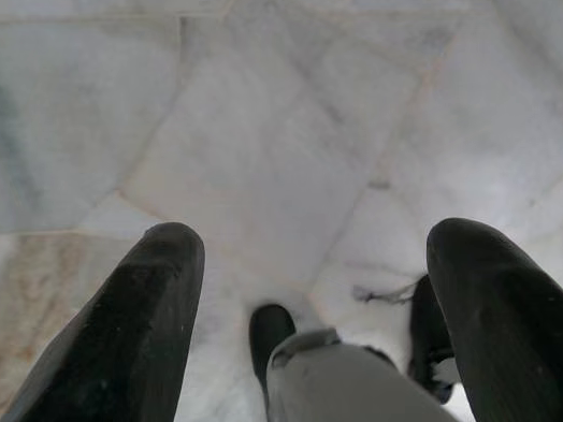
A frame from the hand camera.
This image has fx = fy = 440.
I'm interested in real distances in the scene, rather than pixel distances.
distance from pixel (392, 180) to pixel (208, 364) is roughly 380 mm
Measured from the camera, pixel (548, 148) is 678 mm away.
The scene depth at pixel (392, 180) is 655 mm.
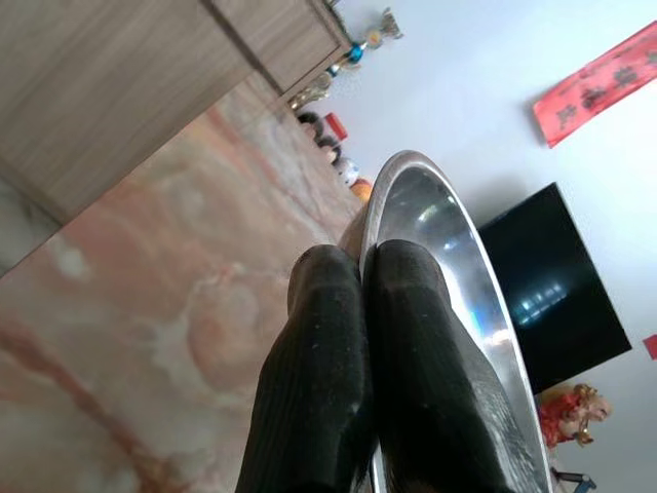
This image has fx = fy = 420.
distance from pixel (174, 119) to pixel (179, 180) is roughly 698 mm
Measured from the camera, pixel (174, 119) is 913 mm away.
The scene depth at pixel (171, 82) is 872 mm.
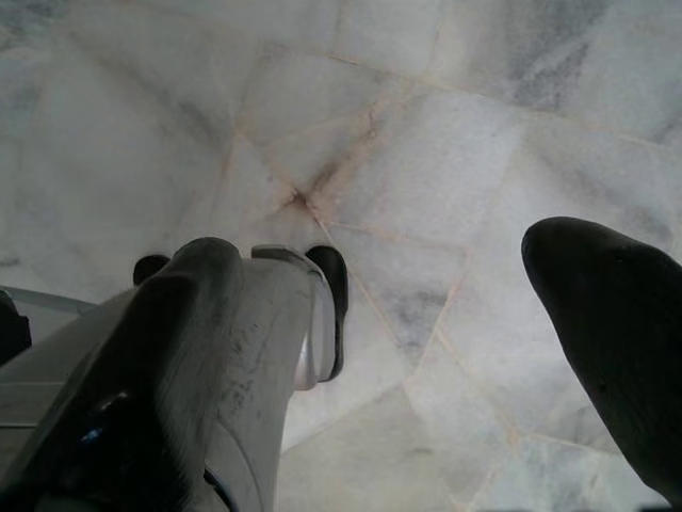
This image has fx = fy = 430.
distance from pixel (391, 249) to pixel (80, 78) is roughly 524 mm
Measured from the camera, pixel (590, 291) is 75 mm away.
The scene depth at pixel (391, 249) is 621 mm.
